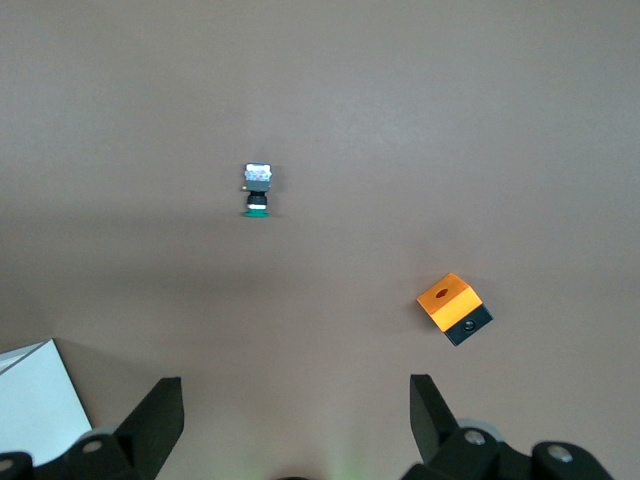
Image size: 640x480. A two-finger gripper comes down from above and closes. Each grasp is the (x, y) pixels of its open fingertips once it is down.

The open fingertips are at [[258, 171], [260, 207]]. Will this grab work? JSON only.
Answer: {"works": false, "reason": "too_narrow"}

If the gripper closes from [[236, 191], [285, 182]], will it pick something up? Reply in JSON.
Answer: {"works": true}

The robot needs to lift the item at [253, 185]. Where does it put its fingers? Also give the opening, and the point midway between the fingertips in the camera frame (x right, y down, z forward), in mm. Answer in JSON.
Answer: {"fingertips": [[241, 188], [277, 191]], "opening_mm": 54, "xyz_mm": [-94, -77, 576]}

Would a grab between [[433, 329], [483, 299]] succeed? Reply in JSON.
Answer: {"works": true}

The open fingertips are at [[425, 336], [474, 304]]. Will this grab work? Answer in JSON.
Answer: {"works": false, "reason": "finger_hits_object"}

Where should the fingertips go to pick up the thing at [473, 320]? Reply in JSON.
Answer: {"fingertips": [[431, 327], [478, 291]]}

